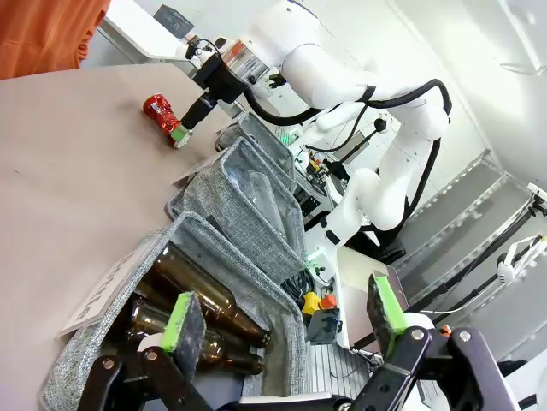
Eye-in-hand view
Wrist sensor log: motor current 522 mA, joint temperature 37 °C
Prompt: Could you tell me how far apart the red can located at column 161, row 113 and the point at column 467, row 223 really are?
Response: 3.56 m

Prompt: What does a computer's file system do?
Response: It organises how files are stored and found on a drive.

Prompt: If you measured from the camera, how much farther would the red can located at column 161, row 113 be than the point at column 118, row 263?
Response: 0.29 m

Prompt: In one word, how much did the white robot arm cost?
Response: Unknown

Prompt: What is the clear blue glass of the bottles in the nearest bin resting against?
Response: The bottles are brown, not blue.

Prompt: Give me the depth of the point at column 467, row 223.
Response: 3.11 m

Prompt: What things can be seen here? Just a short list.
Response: Robot arms, table, can, fabric bins, bottles, orange cloth

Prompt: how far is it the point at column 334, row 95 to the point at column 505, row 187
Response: 3.57 m

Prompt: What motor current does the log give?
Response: 522 mA

